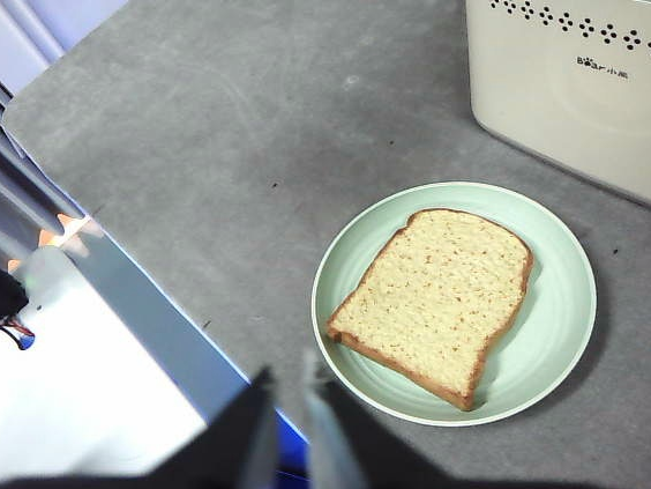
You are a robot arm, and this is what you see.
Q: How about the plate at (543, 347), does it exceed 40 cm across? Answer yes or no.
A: no
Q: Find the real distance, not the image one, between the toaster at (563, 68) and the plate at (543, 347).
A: approx. 18 cm
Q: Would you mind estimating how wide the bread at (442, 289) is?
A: approx. 11 cm
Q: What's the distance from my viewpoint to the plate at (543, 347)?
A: approx. 36 cm
